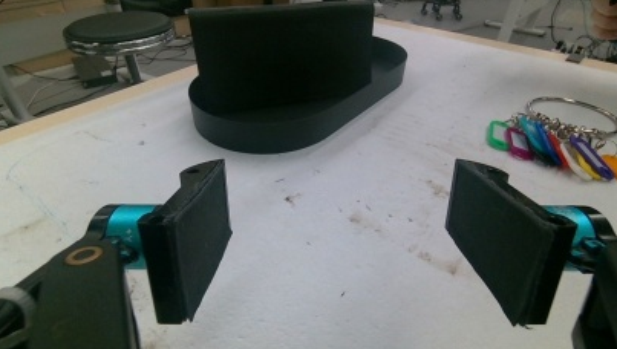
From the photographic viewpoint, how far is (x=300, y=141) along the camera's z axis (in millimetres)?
294

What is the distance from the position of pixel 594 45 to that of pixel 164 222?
3.190 m

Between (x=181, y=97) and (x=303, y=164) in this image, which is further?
(x=181, y=97)

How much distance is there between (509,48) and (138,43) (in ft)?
3.131

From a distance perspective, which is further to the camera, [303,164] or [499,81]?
[499,81]

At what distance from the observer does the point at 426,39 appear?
0.567m

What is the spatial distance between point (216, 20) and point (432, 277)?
27.9cm

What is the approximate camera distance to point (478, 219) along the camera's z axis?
0.092 meters

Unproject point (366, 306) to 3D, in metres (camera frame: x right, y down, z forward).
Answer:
(0.032, 0.073, 0.181)

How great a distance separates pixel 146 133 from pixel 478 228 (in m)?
0.306

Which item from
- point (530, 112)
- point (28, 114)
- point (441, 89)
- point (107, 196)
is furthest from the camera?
point (28, 114)

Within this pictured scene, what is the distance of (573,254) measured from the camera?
7.4cm

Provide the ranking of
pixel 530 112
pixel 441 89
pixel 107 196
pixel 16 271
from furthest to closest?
pixel 441 89 > pixel 530 112 > pixel 107 196 > pixel 16 271

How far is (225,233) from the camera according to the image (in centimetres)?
10.0

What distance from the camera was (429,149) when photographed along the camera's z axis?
30.4cm

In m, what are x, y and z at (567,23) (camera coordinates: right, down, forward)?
(2.085, -1.215, 2.662)

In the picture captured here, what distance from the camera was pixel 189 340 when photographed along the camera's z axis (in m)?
0.165

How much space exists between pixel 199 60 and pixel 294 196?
0.558 feet

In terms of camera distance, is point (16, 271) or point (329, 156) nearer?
point (16, 271)

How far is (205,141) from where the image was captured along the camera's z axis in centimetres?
30.6

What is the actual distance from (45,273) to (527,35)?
332.7 cm

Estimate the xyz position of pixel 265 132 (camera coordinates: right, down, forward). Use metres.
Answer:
(-0.036, -0.035, 0.278)

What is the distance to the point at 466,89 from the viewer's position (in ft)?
1.343
